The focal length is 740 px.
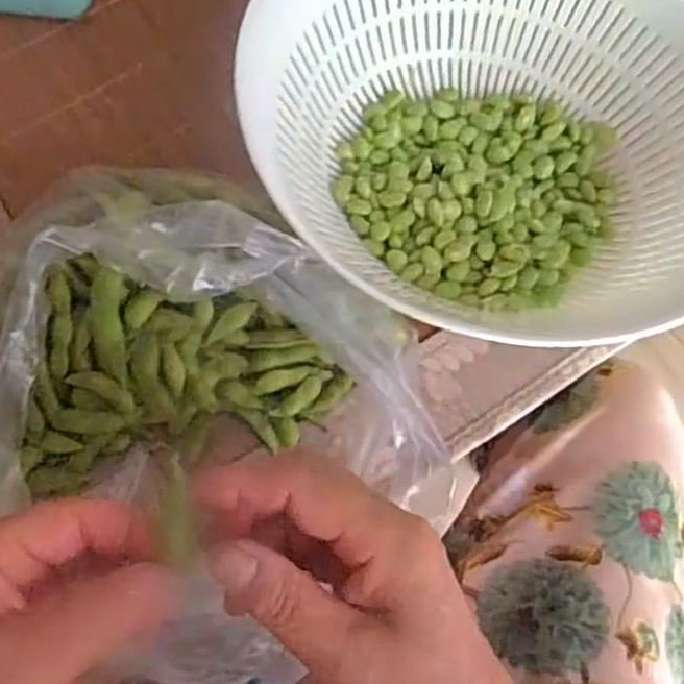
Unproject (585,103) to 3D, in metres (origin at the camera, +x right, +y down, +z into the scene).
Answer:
(0.151, -0.148, 0.479)

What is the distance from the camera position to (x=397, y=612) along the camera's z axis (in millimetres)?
245

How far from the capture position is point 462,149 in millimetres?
472

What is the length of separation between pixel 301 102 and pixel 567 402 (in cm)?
25.1

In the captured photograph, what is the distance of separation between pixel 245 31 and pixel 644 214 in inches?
9.88

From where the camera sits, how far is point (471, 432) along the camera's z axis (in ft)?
1.406

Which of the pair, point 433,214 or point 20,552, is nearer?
point 20,552

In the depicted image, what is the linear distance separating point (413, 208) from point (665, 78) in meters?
0.162

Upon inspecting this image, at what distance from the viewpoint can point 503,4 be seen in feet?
1.549

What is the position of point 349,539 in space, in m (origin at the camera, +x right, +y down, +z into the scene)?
(0.002, 0.067, 0.249)

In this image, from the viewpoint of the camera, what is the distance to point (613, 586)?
0.427 metres

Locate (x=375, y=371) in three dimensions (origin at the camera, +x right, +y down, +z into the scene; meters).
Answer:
(0.017, 0.016, 0.389)

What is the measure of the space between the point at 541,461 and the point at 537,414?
3.5cm

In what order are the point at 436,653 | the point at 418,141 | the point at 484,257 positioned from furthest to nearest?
the point at 418,141 > the point at 484,257 > the point at 436,653

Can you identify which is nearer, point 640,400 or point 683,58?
point 683,58

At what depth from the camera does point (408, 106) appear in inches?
19.02

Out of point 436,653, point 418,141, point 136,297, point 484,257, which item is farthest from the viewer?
point 418,141

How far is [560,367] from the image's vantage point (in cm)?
44.3

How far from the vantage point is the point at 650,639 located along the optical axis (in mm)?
419

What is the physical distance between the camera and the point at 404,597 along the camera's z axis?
0.805 feet

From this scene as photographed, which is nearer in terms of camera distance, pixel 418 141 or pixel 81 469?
pixel 81 469

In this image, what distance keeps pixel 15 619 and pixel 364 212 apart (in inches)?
11.45

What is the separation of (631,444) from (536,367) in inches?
3.19
